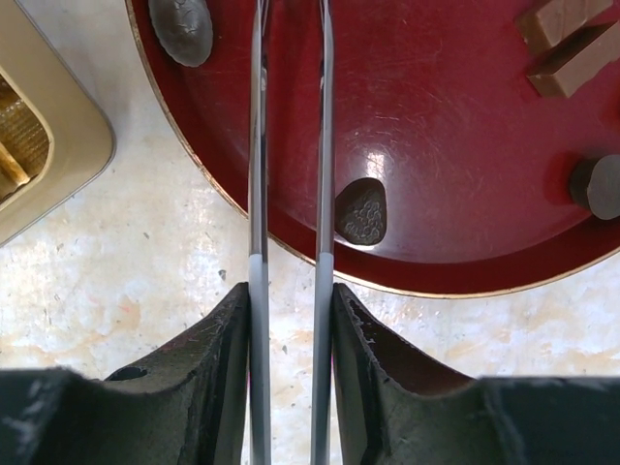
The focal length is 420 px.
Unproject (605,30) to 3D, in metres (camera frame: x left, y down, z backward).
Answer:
(-0.131, -0.090, -0.186)

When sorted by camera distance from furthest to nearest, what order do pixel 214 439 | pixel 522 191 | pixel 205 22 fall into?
pixel 522 191 > pixel 205 22 > pixel 214 439

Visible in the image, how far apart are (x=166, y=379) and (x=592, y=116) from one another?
0.794 feet

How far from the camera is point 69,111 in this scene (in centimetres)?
16.7

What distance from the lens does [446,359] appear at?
0.249m

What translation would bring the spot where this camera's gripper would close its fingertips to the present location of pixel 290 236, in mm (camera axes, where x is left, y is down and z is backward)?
(4, -19, -52)

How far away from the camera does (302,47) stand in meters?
0.198

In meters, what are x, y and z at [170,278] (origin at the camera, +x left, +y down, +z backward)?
(0.075, 0.025, -0.224)

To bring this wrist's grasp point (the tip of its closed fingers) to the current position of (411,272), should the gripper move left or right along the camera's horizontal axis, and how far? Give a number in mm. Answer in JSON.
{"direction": "right", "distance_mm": 59}

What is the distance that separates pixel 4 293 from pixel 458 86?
0.259 m

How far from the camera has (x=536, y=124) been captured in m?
0.216

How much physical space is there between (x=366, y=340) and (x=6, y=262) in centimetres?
21.0

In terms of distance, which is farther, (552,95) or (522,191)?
(522,191)

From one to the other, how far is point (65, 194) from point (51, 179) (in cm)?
4.2

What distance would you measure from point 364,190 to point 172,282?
0.371 ft

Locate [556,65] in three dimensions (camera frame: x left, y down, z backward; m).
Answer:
(-0.114, -0.077, -0.193)

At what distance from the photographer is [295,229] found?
210mm

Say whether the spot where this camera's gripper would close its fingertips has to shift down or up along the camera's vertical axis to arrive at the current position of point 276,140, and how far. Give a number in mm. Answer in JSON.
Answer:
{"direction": "up", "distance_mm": 67}

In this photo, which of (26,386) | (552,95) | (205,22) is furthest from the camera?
(552,95)

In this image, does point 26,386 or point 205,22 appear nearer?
point 26,386

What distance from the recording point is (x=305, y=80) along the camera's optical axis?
0.202m

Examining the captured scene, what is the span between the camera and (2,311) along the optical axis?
221mm

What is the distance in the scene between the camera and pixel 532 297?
0.799 feet

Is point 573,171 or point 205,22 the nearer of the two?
point 205,22

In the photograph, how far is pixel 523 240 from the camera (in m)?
0.230

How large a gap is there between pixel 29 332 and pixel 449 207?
0.781 ft

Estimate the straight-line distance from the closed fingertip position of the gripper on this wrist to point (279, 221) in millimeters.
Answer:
64
